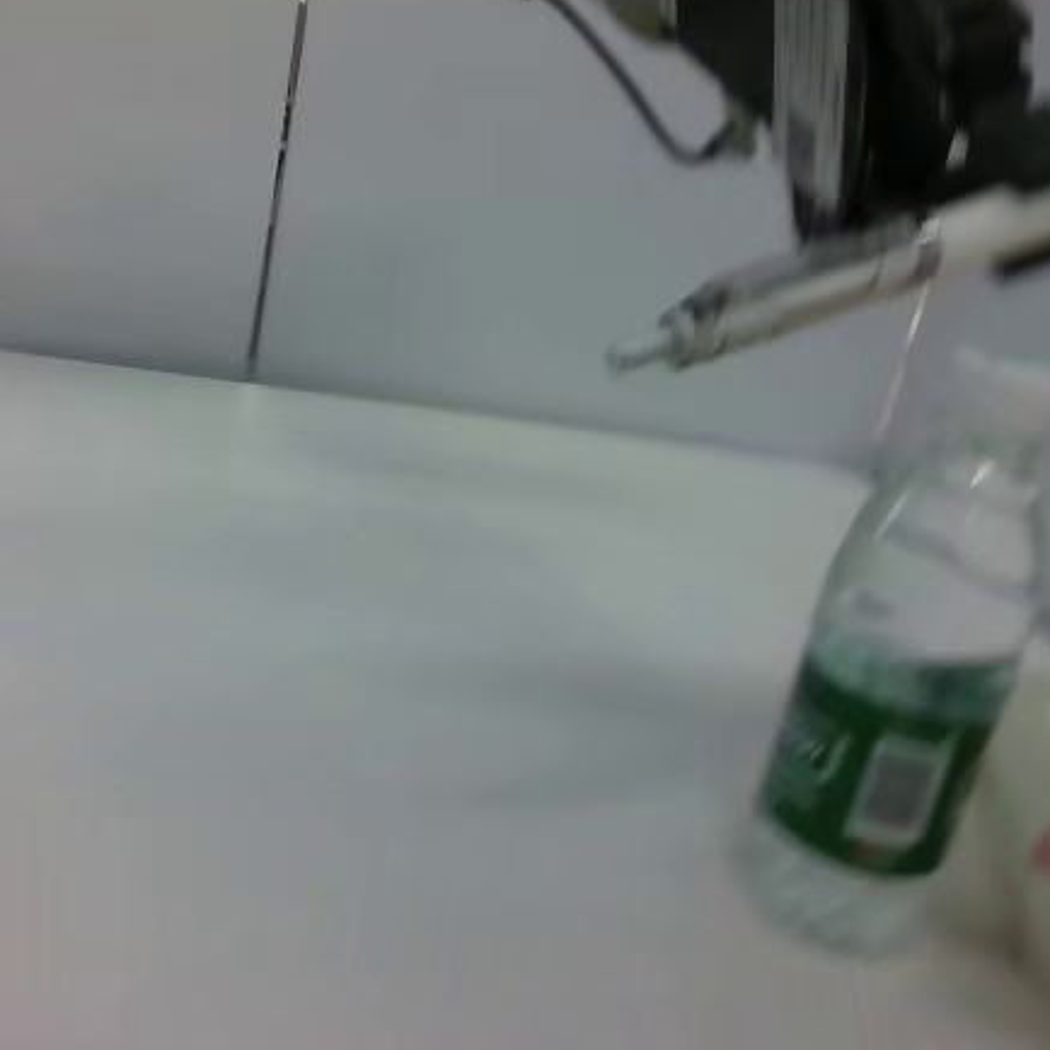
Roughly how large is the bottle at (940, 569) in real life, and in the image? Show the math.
Real span: about 18.1 cm
Opposite edges: (817, 943), (1009, 364)
Apparent span = sqrt((1009 - 817)^2 + (943 - 364)^2) = 610 px
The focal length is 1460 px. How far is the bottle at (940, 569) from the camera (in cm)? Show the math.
Depth = focal length * real span / apparent span = 1460 * 18.1 / 610 = 43.3 cm
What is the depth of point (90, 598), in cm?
55.5
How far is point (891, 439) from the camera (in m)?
0.937
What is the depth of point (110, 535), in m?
0.612
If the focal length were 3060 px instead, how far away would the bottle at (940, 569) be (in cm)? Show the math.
Depth = focal length * real span / apparent span = 3060 * 18.1 / 610 = 90.8 cm
